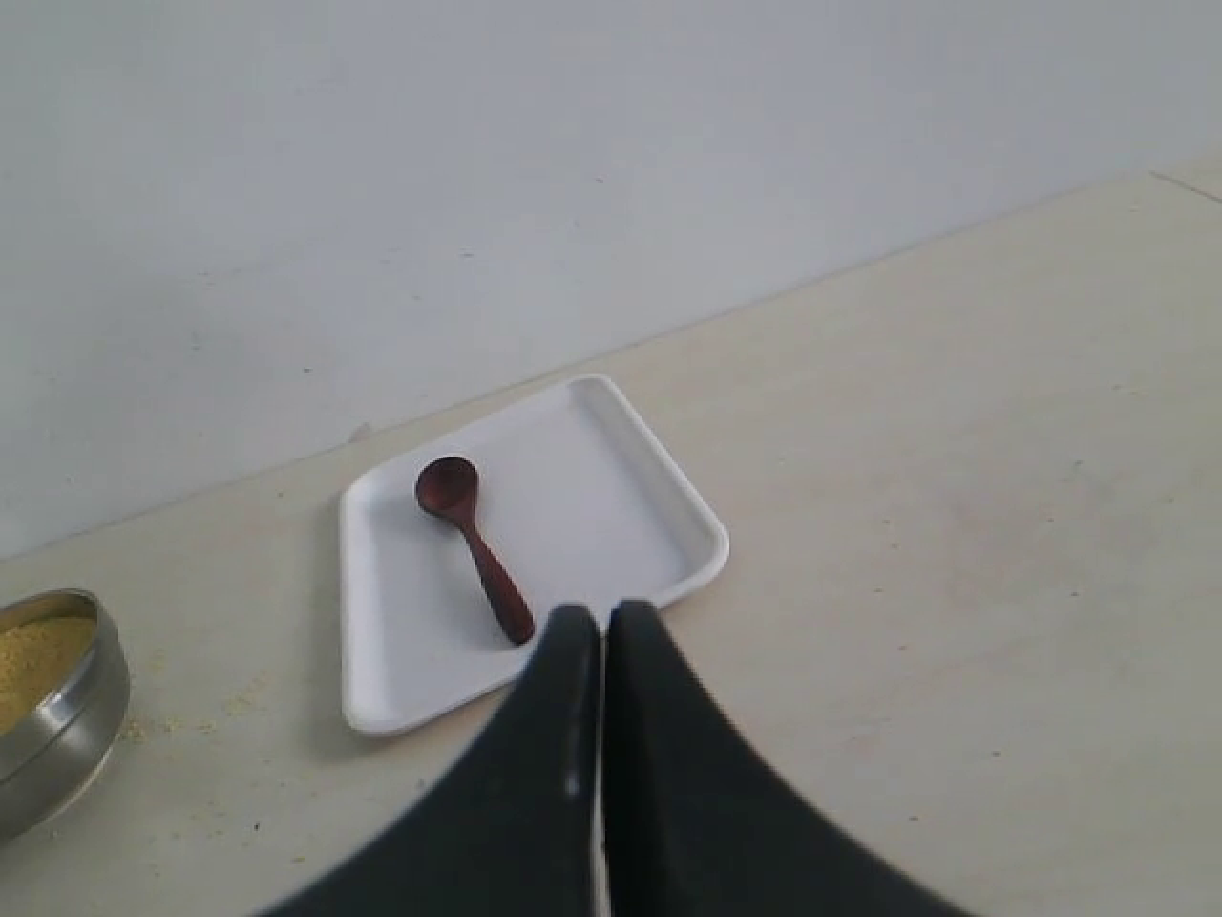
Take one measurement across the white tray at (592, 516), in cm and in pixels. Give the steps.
Actual size ≈ 19.4 cm
Edge pixels: (344, 622), (672, 462)
Size in the image = √((672 − 344)² + (622 − 462)²) = 365 px
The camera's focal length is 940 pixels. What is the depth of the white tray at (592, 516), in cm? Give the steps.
Depth = focal length × actual size / size in the image = 940 × 19.4 / 365 = 50.0 cm
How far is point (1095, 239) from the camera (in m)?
0.595
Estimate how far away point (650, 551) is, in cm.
47.3
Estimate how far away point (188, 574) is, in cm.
62.1
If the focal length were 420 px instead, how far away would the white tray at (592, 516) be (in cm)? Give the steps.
Depth = focal length × actual size / size in the image = 420 × 19.4 / 365 = 22.3 cm
